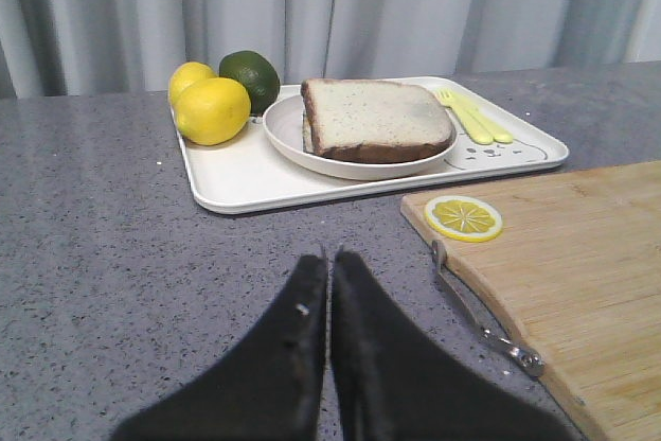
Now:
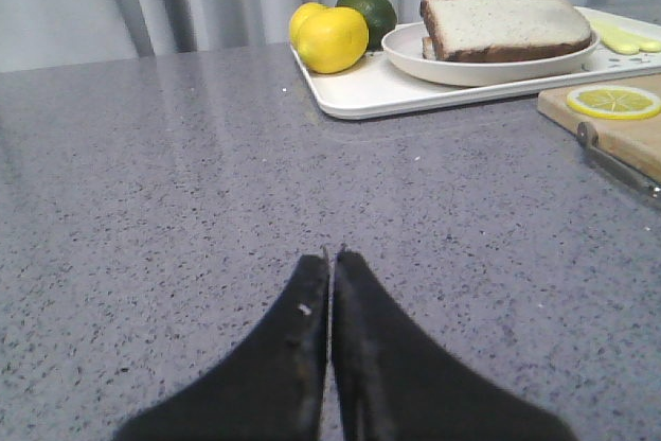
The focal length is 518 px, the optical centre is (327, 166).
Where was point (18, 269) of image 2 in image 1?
out of view
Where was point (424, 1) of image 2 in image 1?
[305, 83]
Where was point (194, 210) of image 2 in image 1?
[43, 344]
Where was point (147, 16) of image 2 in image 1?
[8, 55]
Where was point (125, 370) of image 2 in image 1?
out of view
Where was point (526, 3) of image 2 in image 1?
[398, 94]
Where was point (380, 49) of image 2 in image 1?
[262, 118]
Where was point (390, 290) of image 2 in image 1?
out of view
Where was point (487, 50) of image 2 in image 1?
[360, 146]
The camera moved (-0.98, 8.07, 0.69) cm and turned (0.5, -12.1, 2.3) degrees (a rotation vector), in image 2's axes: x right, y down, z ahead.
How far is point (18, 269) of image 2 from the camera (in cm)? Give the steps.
Match in image 1: out of view, so can't triangulate
Depth ≈ 27.4 cm
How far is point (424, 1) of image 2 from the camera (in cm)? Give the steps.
Match in image 1: (305, 83)
Lens distortion: small
Without the rotation = (305, 83) rotated by (-0.5, 12.1, -2.3) degrees = (412, 85)
Shift in y = 85 - 1 = 84 px
Pixels from centre = 85 - 166 = -81 px
Depth = (focal length × move down - pixels from centre × move ahead) / shift = (518 × 8.07 - (-81) × 0.69) / 84 = (4180.26 - (-55.89)) / 84 = 4236.15 / 84 = 50.4 cm
